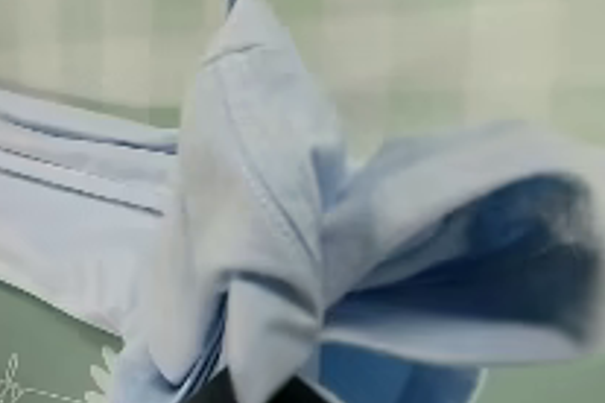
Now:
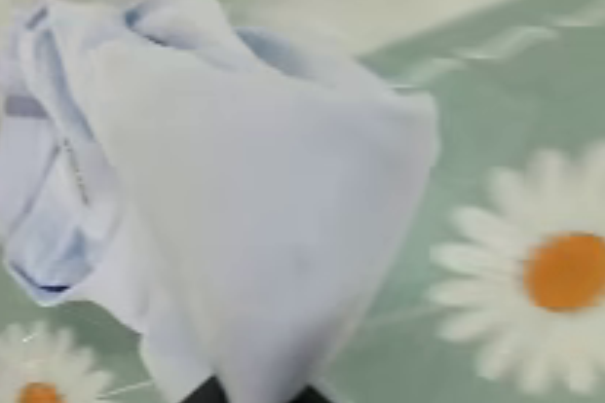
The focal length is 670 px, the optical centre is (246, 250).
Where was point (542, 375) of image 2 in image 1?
out of view
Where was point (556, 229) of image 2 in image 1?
out of view
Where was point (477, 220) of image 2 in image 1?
out of view
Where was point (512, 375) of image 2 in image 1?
out of view
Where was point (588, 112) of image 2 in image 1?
out of view
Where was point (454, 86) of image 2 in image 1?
out of view
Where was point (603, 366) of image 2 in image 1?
out of view
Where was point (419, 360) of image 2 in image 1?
out of view
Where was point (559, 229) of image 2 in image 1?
out of view
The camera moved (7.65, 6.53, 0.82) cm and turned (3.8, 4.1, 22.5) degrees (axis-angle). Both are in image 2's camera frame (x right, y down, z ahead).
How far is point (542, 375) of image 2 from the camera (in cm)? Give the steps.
Match in image 1: out of view, so can't triangulate
Estimated depth ≈ 30.9 cm
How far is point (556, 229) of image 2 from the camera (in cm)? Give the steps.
Match in image 1: out of view, so can't triangulate
Estimated depth ≈ 29.2 cm
